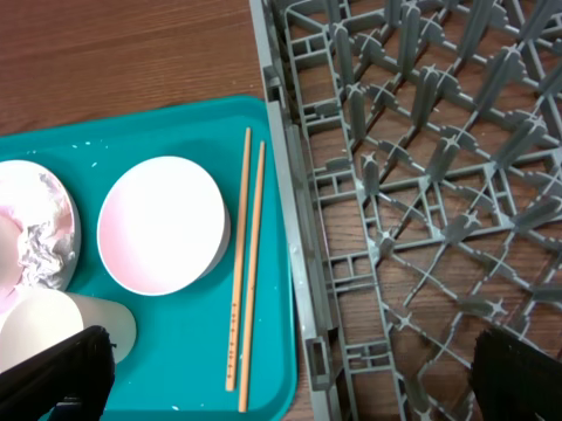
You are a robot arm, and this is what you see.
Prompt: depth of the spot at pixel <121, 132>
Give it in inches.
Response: 16

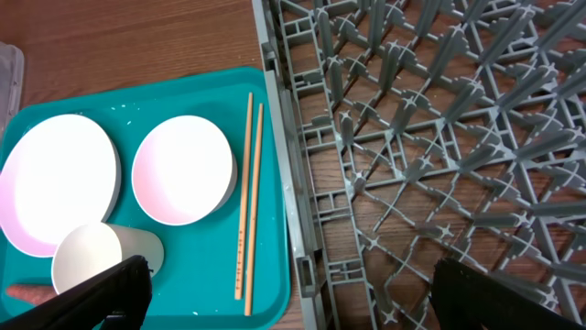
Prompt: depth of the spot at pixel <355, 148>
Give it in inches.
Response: 13

